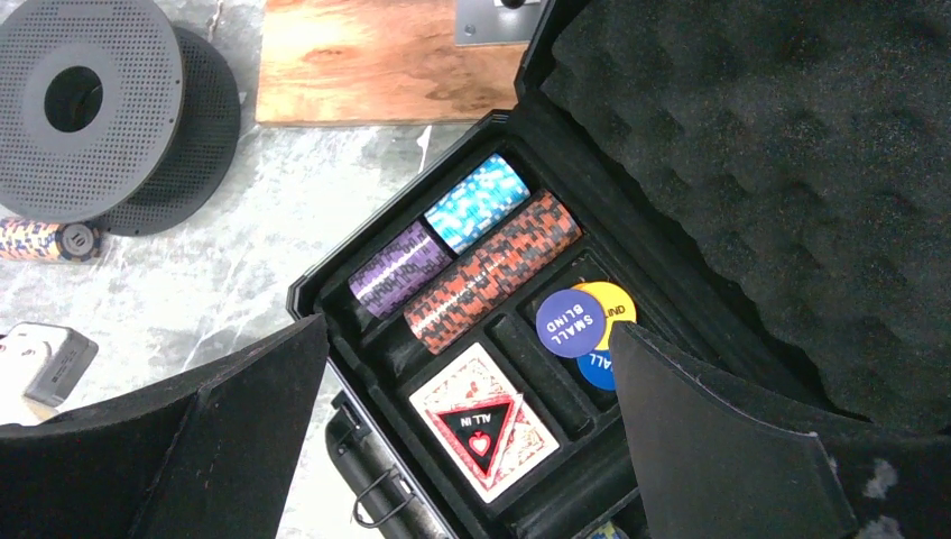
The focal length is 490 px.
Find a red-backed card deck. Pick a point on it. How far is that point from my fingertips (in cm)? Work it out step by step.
Where the fingertips would meet: pixel (465, 328), depth ~ 14.9 cm
Red-backed card deck: pixel (497, 440), depth ~ 33.1 cm
Forward = object depth - fingertip depth = 33.1 - 14.9 = 18.2 cm
Right of the fingertips ~ 1.5 cm
Down from the fingertips ~ 9.9 cm
Distance = sqrt(forward**2 + right**2 + down**2) = sqrt(18.2**2 + 1.5**2 + 9.9**2) = 20.8 cm
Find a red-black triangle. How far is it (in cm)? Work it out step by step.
Location: (473, 423)
Edges: (475, 407), (489, 470)
Span in the image = sqrt((489 - 475)**2 + (470 - 407)**2) = 65 px
True span ~ 4.4 cm
Distance = focal length * true span / span in the image = 490 * 4.4 / 65 = 33.2 cm
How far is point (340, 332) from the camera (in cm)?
35.2
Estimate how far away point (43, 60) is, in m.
0.388
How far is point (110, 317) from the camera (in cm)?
43.0
